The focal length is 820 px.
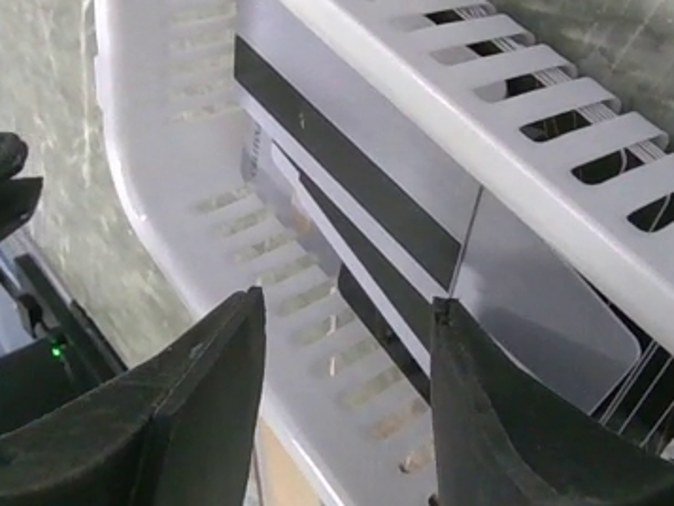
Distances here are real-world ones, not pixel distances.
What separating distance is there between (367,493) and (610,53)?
10.1 centimetres

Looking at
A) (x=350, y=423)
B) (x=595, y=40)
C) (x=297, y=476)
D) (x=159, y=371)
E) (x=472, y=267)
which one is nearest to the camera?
(x=159, y=371)

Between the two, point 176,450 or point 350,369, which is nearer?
point 176,450

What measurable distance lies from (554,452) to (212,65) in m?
0.151

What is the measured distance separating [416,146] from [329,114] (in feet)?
0.094

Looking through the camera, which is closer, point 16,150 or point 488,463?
point 488,463

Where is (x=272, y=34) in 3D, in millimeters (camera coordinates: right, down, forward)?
(-14, -49, 183)

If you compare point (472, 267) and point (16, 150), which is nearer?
point (472, 267)

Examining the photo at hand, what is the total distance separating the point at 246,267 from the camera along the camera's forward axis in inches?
8.24

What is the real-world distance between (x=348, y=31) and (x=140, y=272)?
0.932ft

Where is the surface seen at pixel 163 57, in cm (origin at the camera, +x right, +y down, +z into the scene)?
(-4.1, -4.7, 19.6)

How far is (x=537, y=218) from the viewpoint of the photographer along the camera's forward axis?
0.314 feet

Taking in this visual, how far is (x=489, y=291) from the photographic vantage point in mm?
149

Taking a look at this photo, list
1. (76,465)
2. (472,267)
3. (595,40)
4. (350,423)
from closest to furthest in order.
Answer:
(76,465) < (595,40) < (472,267) < (350,423)

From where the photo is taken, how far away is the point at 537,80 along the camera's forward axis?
0.399 feet

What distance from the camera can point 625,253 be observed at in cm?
8.8

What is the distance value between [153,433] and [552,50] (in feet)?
0.299

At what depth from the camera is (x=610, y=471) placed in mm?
72

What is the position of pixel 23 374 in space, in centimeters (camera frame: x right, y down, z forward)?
(-18.3, 7.1, 49.3)

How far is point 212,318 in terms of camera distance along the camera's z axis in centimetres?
12.8

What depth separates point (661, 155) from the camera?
0.381 feet

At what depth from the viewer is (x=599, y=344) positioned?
0.132 m

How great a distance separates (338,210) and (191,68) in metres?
0.054
